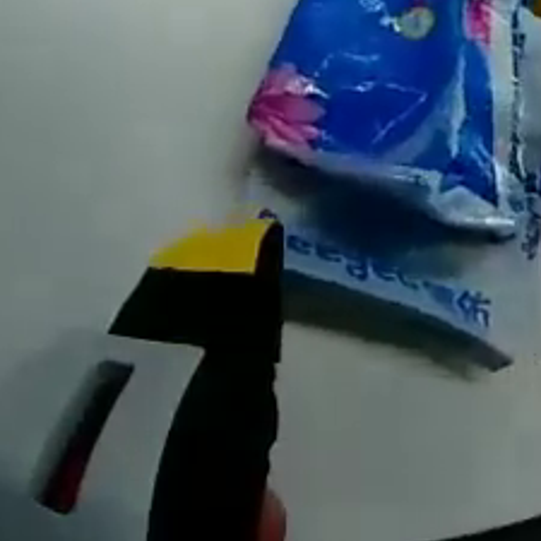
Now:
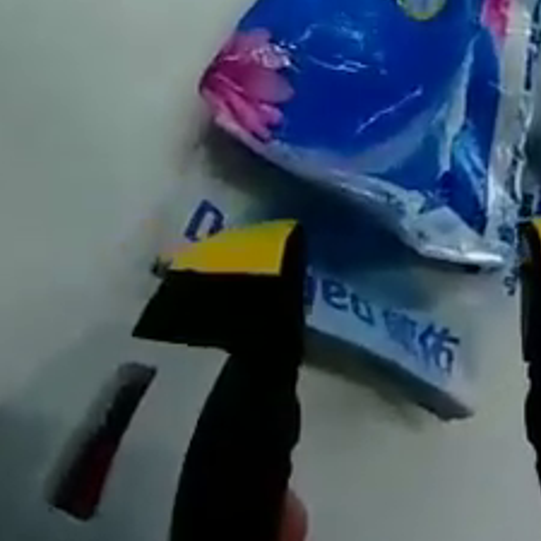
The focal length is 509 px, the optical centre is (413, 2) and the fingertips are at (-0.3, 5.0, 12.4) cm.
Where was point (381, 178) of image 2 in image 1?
[406, 165]
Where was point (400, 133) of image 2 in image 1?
[414, 133]
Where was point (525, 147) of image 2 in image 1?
[522, 133]
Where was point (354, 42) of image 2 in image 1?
[365, 65]
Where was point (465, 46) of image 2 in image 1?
[457, 55]
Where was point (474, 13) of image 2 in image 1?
[460, 27]
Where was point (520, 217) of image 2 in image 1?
[527, 195]
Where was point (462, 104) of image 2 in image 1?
[462, 102]
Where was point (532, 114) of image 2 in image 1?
[524, 104]
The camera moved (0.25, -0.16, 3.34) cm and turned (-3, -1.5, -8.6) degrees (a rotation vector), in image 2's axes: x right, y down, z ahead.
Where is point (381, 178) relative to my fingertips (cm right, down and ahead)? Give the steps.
Match in image 1: (406, 165)
Lens distortion: small
With the camera's turn undone = (406, 165) rotated by (3, 1.5, 8.6) degrees = (397, 134)
Disparity in y = 134 − 178 = -44 px
Pixels from centre = 134 − 2 = 132 px
Depth = (focal length × move down − pixels from centre × move ahead) ÷ disparity = (509 × (-0.16) − 132 × 3.34) ÷ (-44) = (-81.44 − 440.88) ÷ (-44) = -522.32 ÷ (-44) = 11.9 cm
Right of the camera ≈ -0.8 cm
Down from the camera ≈ 4.3 cm
Offset = (right, down, depth) − fingertips = (-0.8, 4.3, 11.9) − (-0.3, 5.0, 12.4) = (-0.5, -0.7, -0.5) cm
Between the fingers? yes
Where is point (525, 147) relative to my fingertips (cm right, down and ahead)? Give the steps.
Match in image 1: (522, 133)
Lens distortion: small
With the camera's turn undone = (522, 133) rotated by (3, 1.5, 8.6) degrees = (516, 121)
Disparity in y = 121 − 147 = -26 px
Pixels from centre = 121 − 2 = 119 px
Depth = (focal length × move down − pixels from centre × move ahead) ÷ disparity = (509 × (-0.16) − 119 × 3.34) ÷ (-26) = (-81.44 − 397.46) ÷ (-26) = -478.9 ÷ (-26) = 18.4 cm
Right of the camera ≈ 4.2 cm
Down from the camera ≈ 5.5 cm
Offset = (right, down, depth) − fingertips = (4.2, 5.5, 18.4) − (-0.3, 5.0, 12.4) = (4.5, 0.5, 6.0) cm
Between the fingers? no
